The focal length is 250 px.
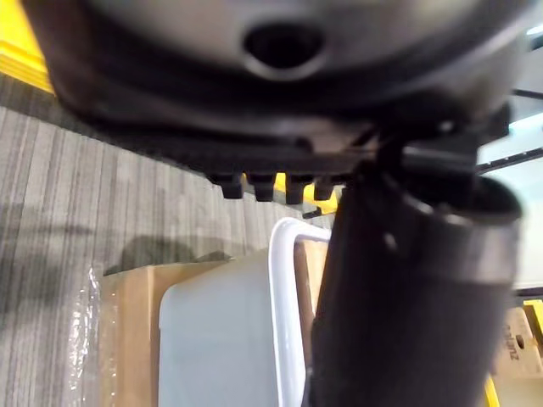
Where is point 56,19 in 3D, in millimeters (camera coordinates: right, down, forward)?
(-35, -31, 38)

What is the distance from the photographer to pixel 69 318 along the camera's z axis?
54.0cm

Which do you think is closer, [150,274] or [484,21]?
[484,21]

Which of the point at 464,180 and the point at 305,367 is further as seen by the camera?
the point at 305,367

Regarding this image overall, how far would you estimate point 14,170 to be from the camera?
51.3cm

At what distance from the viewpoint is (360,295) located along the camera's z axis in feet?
0.173

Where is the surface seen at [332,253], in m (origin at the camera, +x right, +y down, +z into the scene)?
(0.012, 0.009, 0.063)

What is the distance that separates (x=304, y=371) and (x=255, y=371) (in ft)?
0.197

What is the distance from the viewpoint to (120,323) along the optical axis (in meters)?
0.582

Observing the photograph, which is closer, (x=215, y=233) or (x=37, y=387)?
(x=37, y=387)

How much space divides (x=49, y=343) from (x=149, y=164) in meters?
0.494

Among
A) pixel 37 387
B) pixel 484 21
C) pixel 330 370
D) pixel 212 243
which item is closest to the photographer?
pixel 484 21

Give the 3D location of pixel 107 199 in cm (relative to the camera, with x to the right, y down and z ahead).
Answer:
(-44.8, -4.8, 65.0)

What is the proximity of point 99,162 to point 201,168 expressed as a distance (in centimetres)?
74.2

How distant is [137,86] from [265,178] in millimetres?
58

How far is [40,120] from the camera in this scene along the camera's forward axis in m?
0.567

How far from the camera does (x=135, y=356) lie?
538 millimetres

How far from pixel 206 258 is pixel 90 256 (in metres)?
0.333

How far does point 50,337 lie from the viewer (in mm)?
507

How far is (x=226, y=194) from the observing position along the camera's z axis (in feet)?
0.411

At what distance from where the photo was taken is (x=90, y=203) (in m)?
0.616

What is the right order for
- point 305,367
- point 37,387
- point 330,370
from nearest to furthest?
point 330,370, point 305,367, point 37,387

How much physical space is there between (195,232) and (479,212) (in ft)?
2.851
